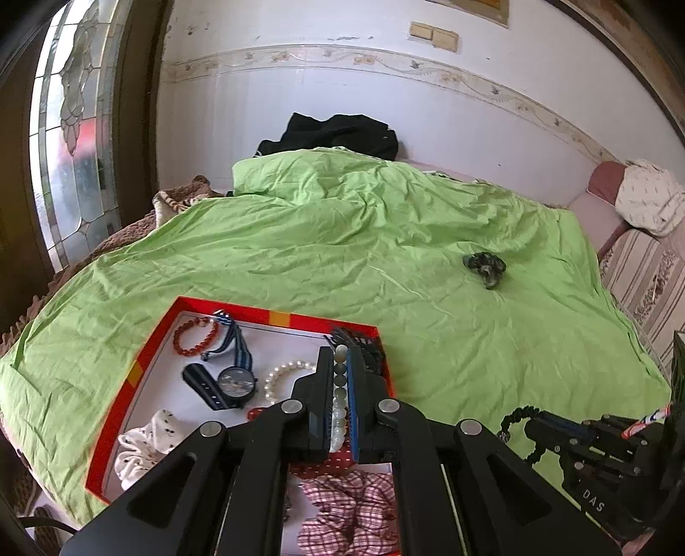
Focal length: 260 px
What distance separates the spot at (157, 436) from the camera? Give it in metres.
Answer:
about 0.140 metres
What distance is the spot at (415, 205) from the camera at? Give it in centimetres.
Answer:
about 59.5 centimetres
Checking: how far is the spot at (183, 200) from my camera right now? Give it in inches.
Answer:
about 23.5 inches
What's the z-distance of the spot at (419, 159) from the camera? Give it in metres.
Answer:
about 0.815 metres
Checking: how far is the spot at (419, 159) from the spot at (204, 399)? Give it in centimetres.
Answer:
about 91.6 centimetres
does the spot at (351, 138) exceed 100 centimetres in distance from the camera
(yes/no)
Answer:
no
